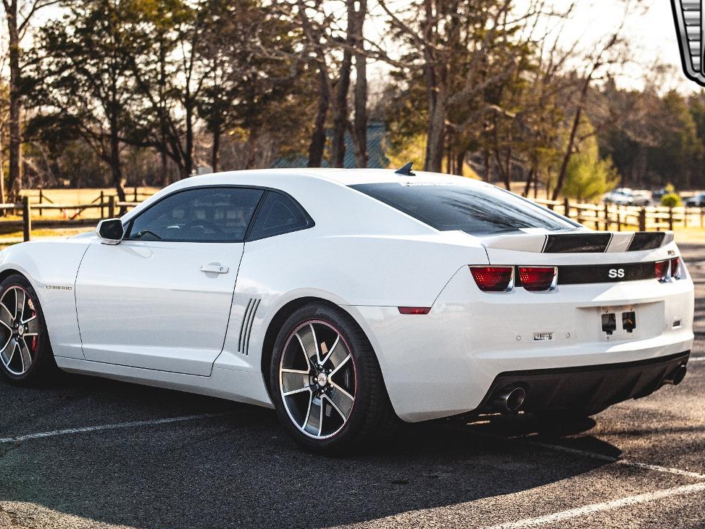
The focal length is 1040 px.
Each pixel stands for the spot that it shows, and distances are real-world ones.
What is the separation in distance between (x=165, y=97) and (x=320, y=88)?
1626 centimetres

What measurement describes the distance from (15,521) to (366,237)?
2.15 meters

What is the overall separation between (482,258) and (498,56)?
39546 mm

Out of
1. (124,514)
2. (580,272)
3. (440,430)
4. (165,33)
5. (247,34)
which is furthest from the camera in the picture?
(165,33)

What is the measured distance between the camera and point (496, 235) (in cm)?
500

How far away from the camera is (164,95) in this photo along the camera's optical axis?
49978 mm

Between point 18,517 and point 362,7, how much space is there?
26.2 meters

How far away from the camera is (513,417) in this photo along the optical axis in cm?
641

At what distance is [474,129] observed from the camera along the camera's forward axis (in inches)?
1666

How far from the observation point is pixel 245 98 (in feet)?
160

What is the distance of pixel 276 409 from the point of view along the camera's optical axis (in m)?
5.47

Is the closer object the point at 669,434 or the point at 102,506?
the point at 102,506

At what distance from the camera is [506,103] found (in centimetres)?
4488

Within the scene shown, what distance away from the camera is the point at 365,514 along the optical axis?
4.30 meters

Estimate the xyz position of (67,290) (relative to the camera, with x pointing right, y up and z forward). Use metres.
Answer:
(-1.84, -0.17, 6.69)

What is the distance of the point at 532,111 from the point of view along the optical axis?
43287mm

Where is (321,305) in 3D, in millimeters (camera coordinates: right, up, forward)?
(-158, -207, 5247)

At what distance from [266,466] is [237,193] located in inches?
69.2

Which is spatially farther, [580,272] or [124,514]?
[580,272]

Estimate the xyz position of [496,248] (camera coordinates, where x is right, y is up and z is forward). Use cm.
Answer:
(68, 7, 490)

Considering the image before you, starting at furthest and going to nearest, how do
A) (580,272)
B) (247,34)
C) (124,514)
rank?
(247,34) → (580,272) → (124,514)

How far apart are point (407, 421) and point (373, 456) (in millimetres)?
343

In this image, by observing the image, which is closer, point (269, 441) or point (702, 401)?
point (269, 441)
